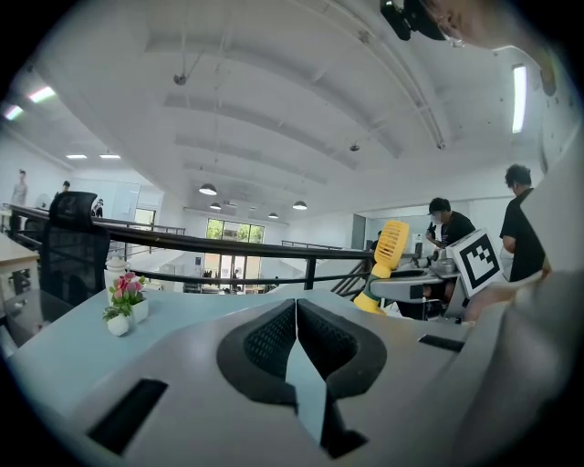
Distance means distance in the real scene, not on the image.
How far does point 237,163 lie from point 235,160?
0.574 ft

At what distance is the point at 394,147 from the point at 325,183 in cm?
268.9

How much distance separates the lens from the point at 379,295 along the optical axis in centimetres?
16.4

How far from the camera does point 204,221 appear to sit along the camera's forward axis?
5.14 meters

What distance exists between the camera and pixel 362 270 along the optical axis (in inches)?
135.59

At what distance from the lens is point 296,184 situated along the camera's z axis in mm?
5215

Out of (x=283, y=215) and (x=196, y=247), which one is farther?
(x=283, y=215)

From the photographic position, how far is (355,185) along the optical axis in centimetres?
442.5

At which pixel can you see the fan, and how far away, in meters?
[392,244], 0.183 meters

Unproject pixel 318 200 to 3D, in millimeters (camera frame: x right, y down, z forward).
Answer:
(1142, -1361, 5706)

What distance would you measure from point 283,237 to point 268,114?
15.574 feet

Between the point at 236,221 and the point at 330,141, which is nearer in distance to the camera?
the point at 330,141

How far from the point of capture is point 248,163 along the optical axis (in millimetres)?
4039

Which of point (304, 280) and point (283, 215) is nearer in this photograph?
point (304, 280)

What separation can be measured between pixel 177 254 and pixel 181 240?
5637mm

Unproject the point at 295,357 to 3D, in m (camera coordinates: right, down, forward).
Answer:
(0.008, 0.327, 0.288)

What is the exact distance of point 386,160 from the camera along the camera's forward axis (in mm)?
3098

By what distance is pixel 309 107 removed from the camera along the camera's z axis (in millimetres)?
2080
